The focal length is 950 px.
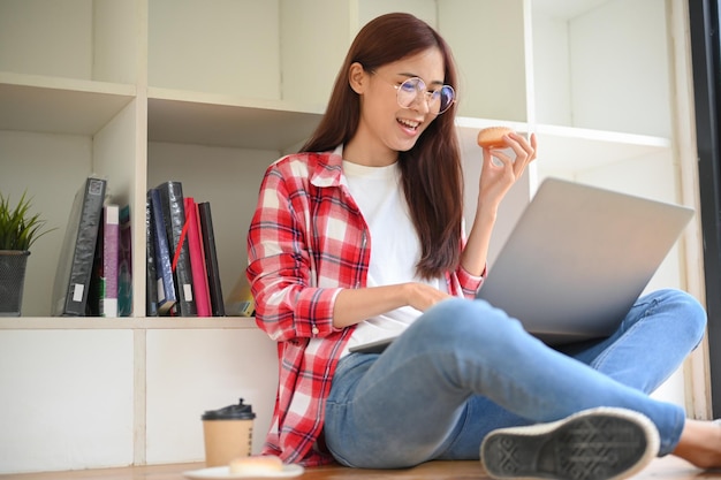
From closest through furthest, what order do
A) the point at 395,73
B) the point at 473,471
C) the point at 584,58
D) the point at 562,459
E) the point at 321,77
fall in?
1. the point at 562,459
2. the point at 473,471
3. the point at 395,73
4. the point at 321,77
5. the point at 584,58

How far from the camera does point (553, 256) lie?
4.33 ft

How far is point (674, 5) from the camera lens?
2316mm

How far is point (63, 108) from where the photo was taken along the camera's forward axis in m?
1.77

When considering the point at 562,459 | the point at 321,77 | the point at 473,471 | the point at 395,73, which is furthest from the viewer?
the point at 321,77

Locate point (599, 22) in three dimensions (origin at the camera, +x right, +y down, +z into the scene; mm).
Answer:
(631, -575, 2510)

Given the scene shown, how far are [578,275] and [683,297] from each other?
0.26 meters

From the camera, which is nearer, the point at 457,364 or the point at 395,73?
the point at 457,364

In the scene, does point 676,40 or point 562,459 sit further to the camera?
point 676,40

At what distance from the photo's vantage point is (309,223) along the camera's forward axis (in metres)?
1.64

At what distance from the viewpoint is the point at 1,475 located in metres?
1.50

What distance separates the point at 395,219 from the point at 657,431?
2.34 ft

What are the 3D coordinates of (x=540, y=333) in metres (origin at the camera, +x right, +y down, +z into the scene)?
(0.28, 0.14, 1.46)

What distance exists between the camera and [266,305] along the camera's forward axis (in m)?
1.55

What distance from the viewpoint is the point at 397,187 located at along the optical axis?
5.76 feet

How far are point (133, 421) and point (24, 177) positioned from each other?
63cm

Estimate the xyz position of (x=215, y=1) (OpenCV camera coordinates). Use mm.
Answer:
(-332, -547, 2182)

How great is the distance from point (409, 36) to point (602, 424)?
845 mm

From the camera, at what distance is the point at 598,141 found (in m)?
2.16

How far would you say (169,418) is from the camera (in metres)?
1.62

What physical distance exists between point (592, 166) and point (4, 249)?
4.83 feet

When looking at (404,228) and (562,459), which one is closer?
(562,459)

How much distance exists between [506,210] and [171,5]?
0.88m
